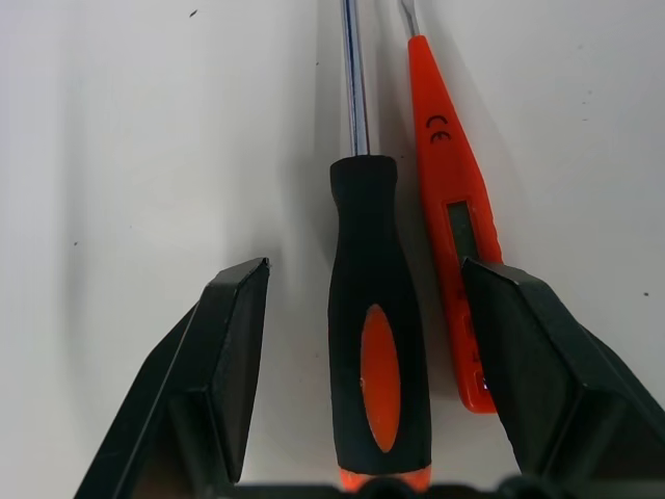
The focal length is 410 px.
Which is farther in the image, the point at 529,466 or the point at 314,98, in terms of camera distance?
the point at 314,98

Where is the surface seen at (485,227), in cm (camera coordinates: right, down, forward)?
(3.8, -0.6, 10.2)

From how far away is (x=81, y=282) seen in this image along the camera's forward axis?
0.116 meters

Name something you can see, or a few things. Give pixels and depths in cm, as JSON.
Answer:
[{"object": "black-handled screwdriver", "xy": [374, 342], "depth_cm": 9.2}]

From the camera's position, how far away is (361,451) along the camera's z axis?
3.56 inches

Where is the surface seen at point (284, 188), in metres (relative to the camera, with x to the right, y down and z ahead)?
(-0.013, -0.017, 0.114)

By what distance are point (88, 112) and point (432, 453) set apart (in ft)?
0.454

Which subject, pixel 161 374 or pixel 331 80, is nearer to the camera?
pixel 161 374

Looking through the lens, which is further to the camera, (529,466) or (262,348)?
(262,348)

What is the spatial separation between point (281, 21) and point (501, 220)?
86 millimetres

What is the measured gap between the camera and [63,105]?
0.126 meters

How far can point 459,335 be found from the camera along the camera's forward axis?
99mm

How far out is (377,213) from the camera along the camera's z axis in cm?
10.0

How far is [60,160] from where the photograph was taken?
123 millimetres

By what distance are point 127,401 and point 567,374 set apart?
6.6 cm

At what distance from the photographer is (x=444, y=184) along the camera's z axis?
4.08 inches

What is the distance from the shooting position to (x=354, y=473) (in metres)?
0.091

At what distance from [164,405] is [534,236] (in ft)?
0.306
